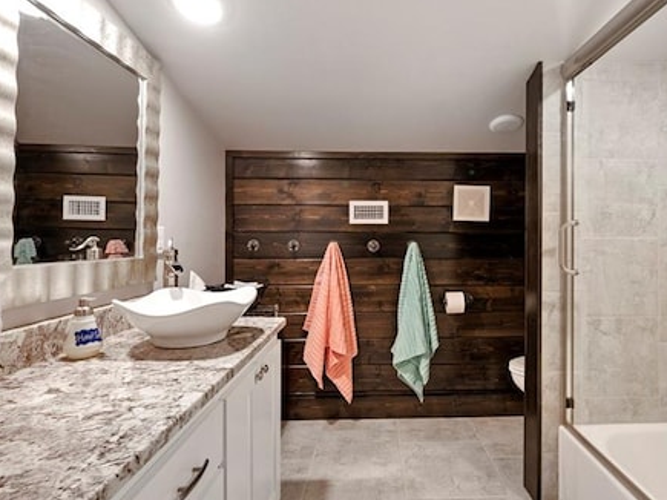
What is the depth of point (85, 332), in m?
1.099
